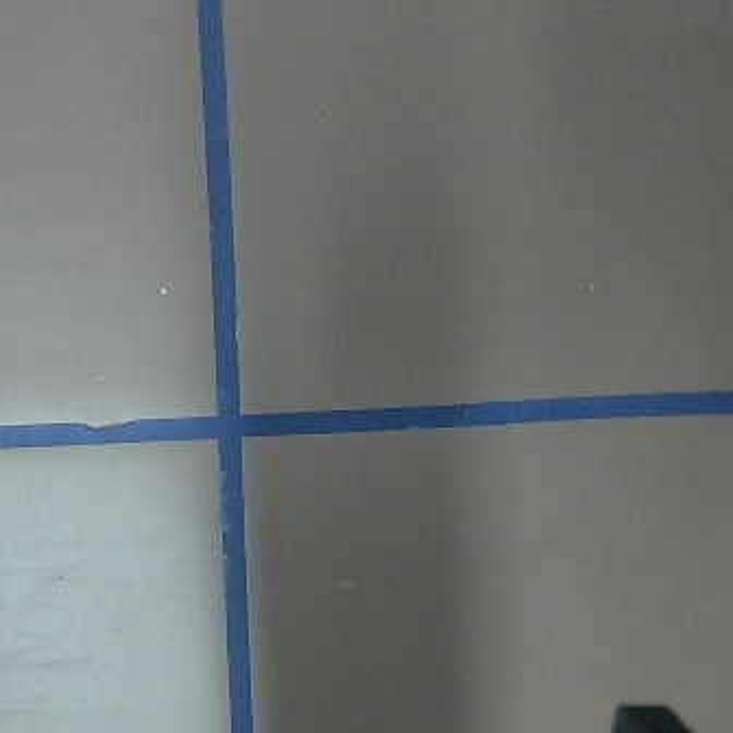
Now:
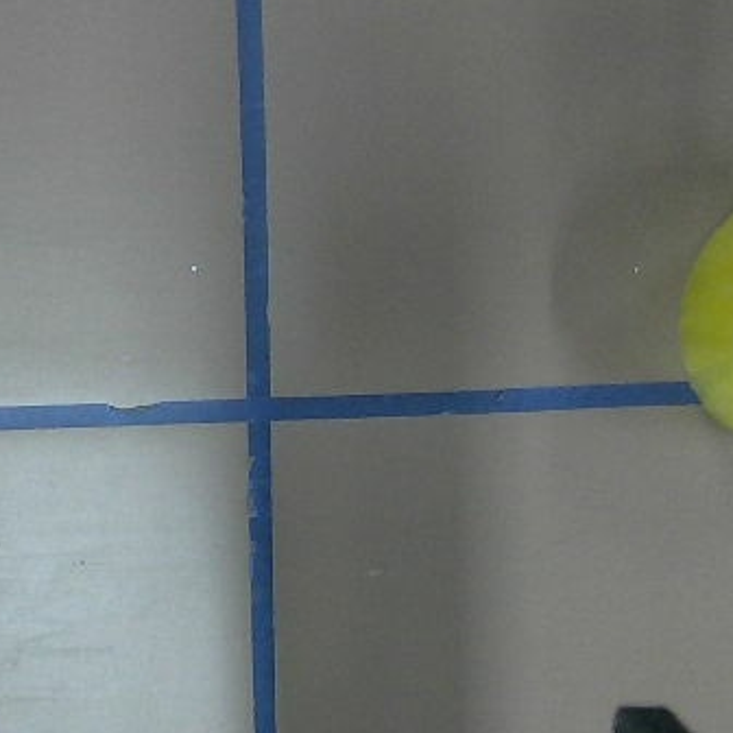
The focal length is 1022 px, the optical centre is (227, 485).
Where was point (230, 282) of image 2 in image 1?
[199, 302]
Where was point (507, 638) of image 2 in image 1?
[477, 646]
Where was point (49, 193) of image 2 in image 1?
[22, 218]
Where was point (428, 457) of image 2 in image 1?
[396, 470]
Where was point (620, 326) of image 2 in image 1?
[581, 340]
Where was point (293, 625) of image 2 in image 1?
[267, 636]
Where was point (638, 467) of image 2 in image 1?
[601, 478]
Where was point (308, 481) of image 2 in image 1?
[279, 495]
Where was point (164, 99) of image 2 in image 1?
[132, 126]
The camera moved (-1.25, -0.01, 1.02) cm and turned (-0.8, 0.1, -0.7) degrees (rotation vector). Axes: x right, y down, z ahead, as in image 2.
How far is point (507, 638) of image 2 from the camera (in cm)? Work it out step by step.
In image 1: (477, 646)
Lens distortion: small
With the camera's turn undone = (477, 646) rotated by (0.8, -0.1, 0.7) degrees = (473, 634)
Shift in x = 473 − 507 = -34 px
Pixels from centre = 473 − 227 = 246 px
Depth = (focal length × move right − pixels from centre × move ahead) ÷ shift = (1022 × (-1.25) − 246 × 1.02) ÷ (-34) = (-1277.5 − 250.92) ÷ (-34) = -1528.42 ÷ (-34) = 45.0 cm
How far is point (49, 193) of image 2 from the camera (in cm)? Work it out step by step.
In image 1: (22, 218)
Lens distortion: small
With the camera's turn undone = (22, 218) rotated by (0.8, -0.1, 0.7) degrees = (23, 200)
Shift in x = 23 − 49 = -26 px
Pixels from centre = 23 − 227 = -204 px
Depth = (focal length × move right − pixels from centre × move ahead) ÷ shift = (1022 × (-1.25) − (-204) × 1.02) ÷ (-26) = (-1277.5 − (-208.08)) ÷ (-26) = -1069.42 ÷ (-26) = 41.1 cm
